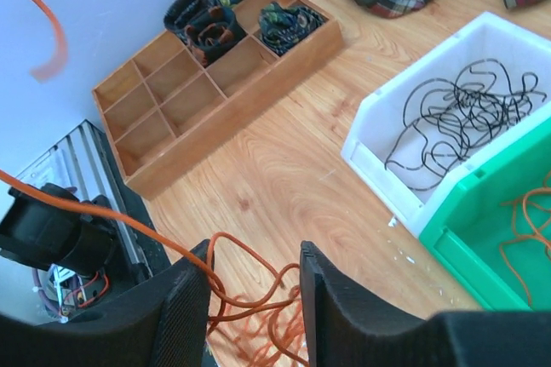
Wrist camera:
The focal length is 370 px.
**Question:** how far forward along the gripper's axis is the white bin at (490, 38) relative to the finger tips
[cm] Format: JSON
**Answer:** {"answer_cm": 25.4}

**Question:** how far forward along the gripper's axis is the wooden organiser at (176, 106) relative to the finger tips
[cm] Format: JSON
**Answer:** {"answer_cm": 36.7}

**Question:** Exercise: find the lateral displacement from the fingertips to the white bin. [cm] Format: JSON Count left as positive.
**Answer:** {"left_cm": -20.8}

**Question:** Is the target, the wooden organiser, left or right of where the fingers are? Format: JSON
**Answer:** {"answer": "left"}

